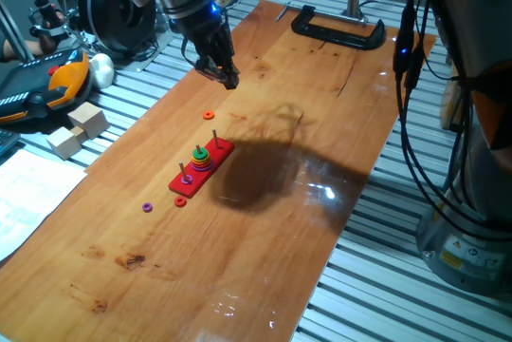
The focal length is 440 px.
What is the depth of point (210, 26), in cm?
73.2
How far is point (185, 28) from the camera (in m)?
0.728
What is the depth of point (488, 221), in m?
0.667
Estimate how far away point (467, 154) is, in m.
0.699
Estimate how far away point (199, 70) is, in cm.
76.0
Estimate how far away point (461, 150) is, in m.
0.717
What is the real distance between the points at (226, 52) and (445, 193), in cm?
46.1
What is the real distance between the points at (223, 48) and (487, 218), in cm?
53.4
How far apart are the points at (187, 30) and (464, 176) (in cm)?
51.1
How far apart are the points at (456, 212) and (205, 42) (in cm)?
50.7
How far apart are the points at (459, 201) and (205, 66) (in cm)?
47.8
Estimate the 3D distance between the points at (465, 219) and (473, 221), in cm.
1.4
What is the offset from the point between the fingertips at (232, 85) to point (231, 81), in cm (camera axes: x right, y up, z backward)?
0.1, 0.2, 2.4
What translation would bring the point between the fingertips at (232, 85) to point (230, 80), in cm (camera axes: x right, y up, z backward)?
0.0, 0.4, 2.6
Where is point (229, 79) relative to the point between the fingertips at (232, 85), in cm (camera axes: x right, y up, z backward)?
-0.2, 0.5, 2.7
